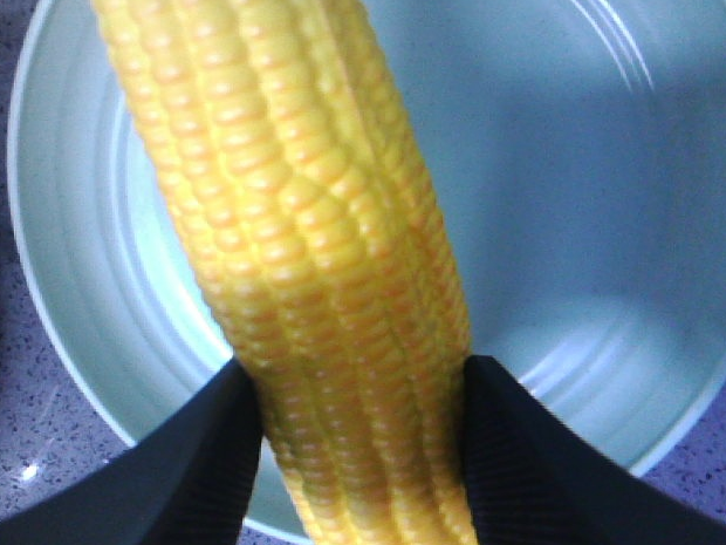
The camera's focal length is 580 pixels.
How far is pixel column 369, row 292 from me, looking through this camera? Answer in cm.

Its depth is about 9.2 cm.

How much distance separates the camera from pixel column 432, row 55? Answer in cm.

It's roughly 14.7 cm from the lens.

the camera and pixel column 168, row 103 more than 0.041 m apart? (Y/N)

Y

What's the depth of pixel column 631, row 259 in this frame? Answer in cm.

It's roughly 15.1 cm from the lens.

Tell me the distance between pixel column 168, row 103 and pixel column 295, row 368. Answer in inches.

The distance is about 1.8 in.

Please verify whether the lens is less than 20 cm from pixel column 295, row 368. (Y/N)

Y

